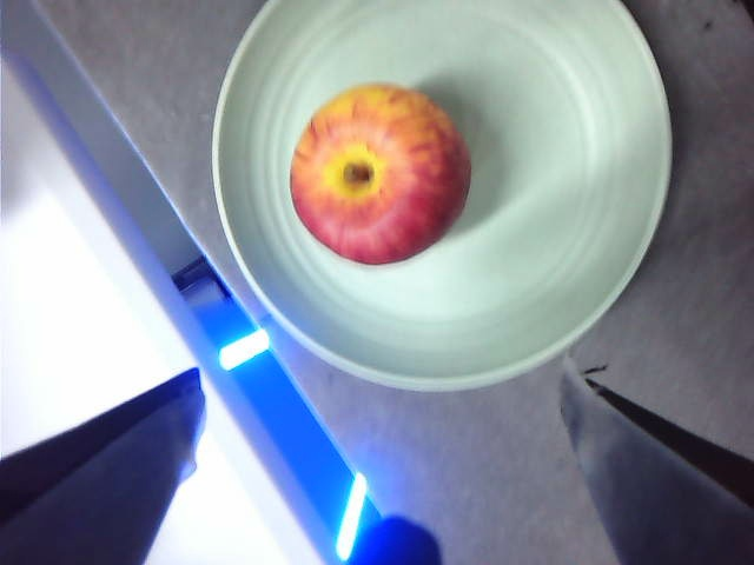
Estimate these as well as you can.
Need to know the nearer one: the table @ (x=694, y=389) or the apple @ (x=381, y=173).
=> Looks like the apple.
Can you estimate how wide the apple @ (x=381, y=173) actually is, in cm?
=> 6.8 cm, roughly.
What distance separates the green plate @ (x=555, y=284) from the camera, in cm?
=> It's 24.9 cm away.
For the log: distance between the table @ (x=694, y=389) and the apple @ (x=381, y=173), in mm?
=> Around 185 mm, point to point.
